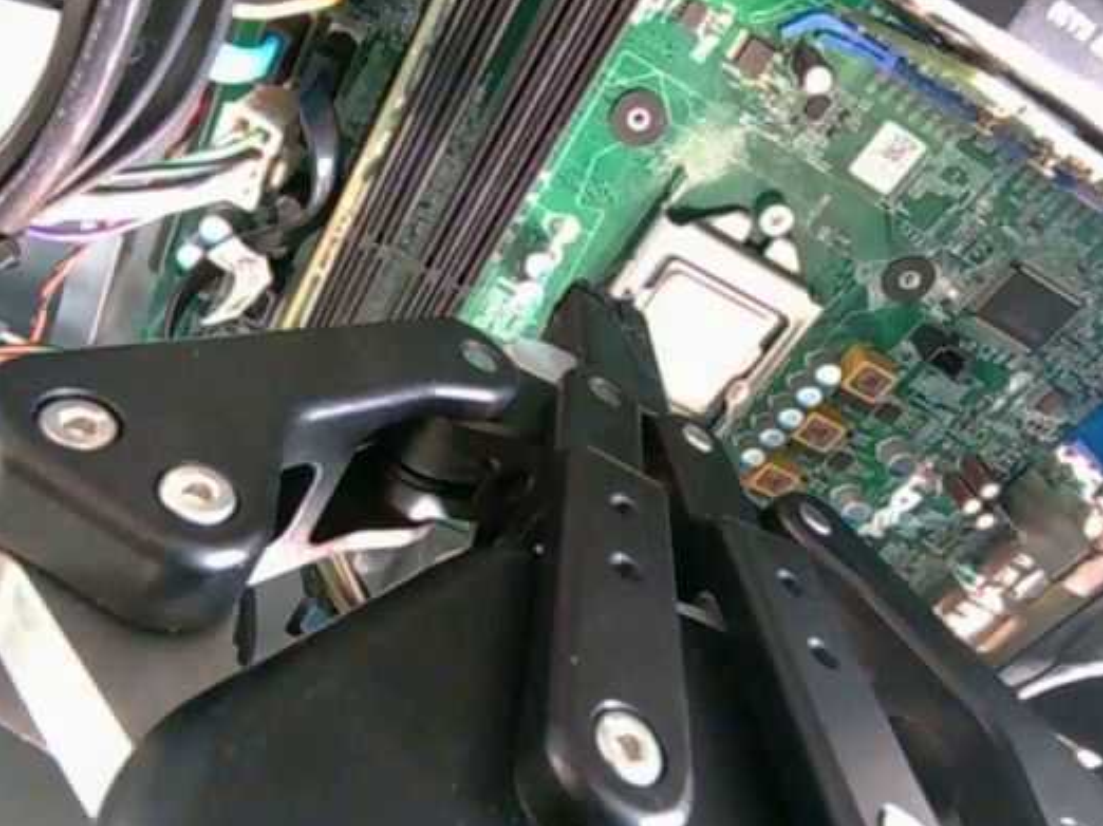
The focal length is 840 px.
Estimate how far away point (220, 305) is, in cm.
18.8
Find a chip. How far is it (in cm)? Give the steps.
Position in the image: (1027, 309)
Edge pixels: (1008, 339), (1045, 282)
Apparent size = sqrt((1045 - 1008)^2 + (339 - 282)^2) = 68 px
Actual size ≈ 1.5 cm
Depth = focal length * actual size / apparent size = 840 * 1.5 / 68 = 18.5 cm
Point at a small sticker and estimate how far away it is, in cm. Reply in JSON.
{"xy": [886, 161], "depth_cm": 18.0}
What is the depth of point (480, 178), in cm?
17.9
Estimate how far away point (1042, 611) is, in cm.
23.3
